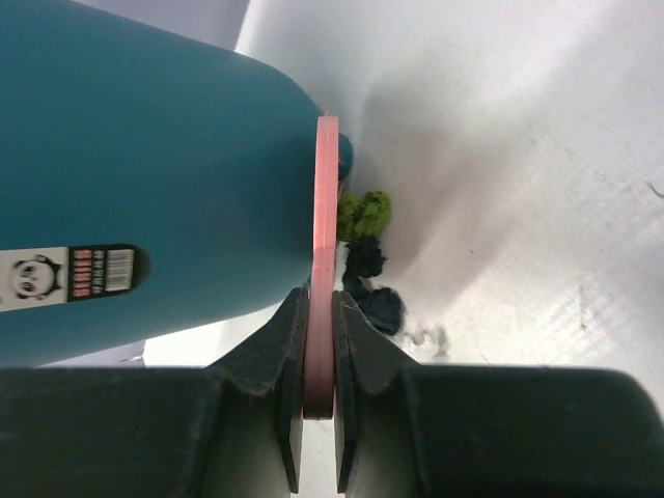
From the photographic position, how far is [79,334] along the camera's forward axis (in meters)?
0.209

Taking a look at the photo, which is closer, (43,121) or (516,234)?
(43,121)

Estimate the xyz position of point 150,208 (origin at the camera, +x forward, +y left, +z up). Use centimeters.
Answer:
(19.8, 8.7, 1.9)

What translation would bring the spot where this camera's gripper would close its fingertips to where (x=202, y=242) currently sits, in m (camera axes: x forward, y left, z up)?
(0.073, 0.066, 0.022)

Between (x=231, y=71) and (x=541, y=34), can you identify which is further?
(x=231, y=71)

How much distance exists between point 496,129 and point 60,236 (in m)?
0.216

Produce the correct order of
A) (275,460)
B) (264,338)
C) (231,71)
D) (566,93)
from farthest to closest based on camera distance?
(231,71), (566,93), (264,338), (275,460)

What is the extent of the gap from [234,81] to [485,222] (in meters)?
0.165

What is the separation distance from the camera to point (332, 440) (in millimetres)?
343

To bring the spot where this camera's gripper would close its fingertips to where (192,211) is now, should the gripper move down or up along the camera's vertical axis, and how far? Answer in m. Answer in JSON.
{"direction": "up", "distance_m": 0.038}

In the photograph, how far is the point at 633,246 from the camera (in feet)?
0.559

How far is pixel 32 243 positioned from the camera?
16.9cm

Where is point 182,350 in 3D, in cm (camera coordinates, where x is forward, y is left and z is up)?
(62.6, 22.7, -15.8)

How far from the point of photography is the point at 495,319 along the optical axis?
0.727ft

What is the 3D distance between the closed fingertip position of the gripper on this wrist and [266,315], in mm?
281

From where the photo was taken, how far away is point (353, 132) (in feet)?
0.988

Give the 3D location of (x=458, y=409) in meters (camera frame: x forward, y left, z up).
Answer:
(0.032, -0.010, -0.013)

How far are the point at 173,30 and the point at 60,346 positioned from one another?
335 mm

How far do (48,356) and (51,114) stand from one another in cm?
12.4

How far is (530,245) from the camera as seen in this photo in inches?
8.04

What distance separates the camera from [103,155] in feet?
0.593

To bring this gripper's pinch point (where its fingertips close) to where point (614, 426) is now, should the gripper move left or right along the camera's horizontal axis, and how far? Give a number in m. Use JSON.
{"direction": "right", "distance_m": 0.025}

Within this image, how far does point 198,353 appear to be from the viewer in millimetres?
575

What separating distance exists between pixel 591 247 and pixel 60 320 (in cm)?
25.0

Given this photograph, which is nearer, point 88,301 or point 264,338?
point 264,338

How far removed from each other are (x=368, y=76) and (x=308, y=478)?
0.349 meters

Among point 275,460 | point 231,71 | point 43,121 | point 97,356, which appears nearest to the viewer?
point 275,460
